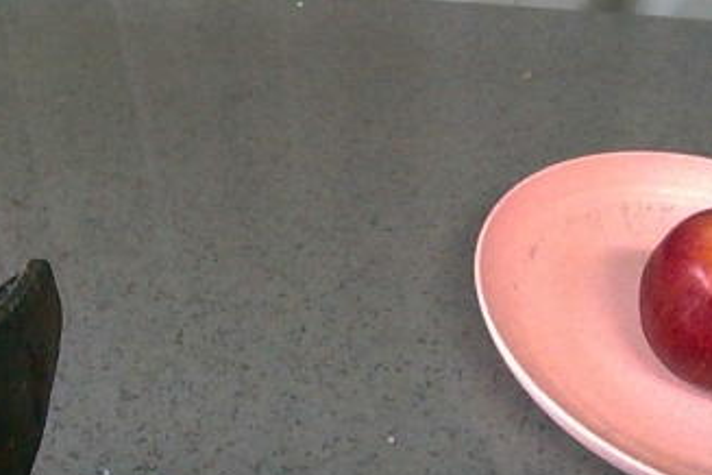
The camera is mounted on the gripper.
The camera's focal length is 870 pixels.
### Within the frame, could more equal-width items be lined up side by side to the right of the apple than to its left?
no

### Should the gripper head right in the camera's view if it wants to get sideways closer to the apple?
yes

